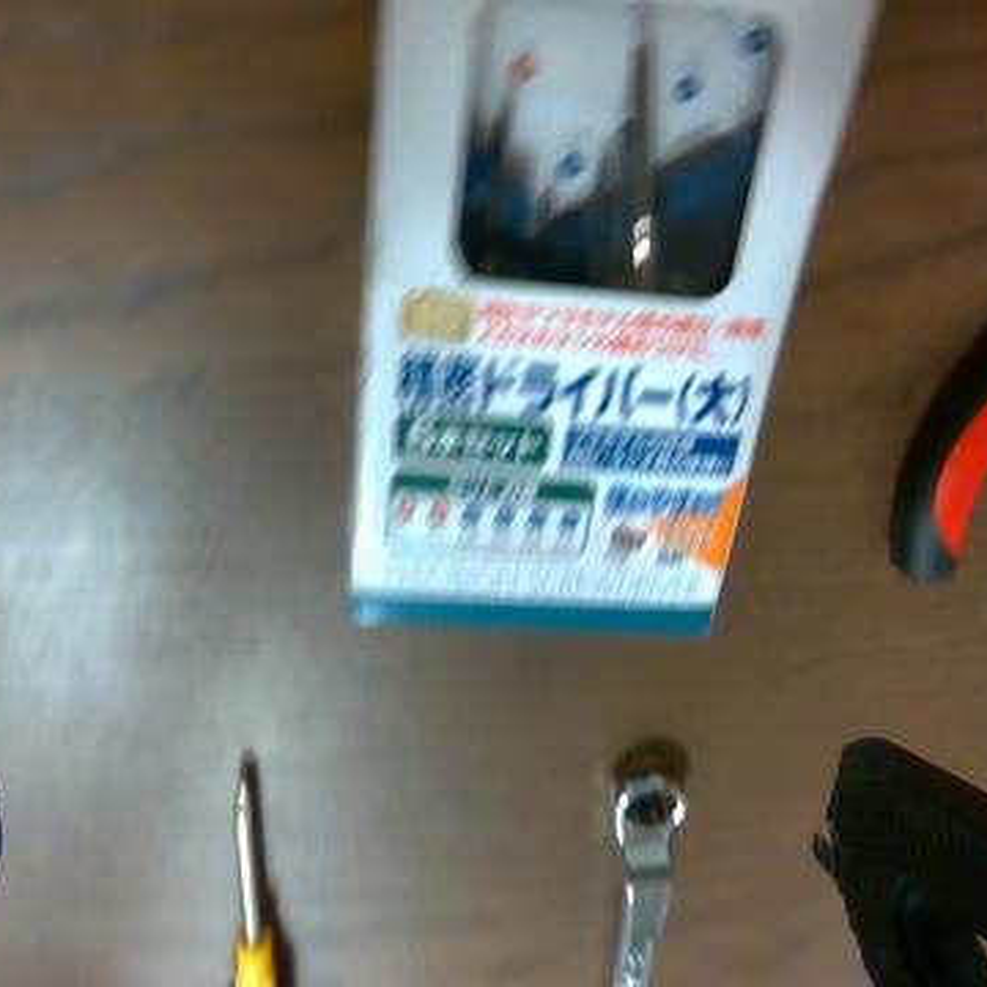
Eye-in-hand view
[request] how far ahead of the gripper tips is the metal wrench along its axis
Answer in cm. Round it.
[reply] about 10cm
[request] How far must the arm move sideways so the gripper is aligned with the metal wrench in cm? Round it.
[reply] 6cm right
